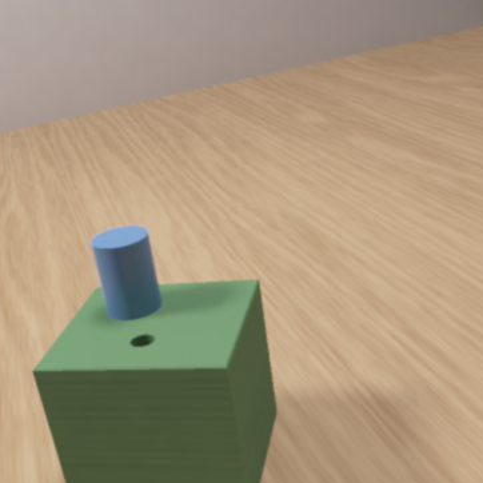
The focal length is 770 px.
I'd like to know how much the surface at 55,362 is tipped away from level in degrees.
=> 1 deg
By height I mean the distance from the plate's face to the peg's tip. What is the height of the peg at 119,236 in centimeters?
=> 2.8 centimeters
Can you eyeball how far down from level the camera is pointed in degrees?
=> 21 deg
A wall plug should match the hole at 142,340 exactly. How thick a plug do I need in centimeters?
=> 0.8 centimeters
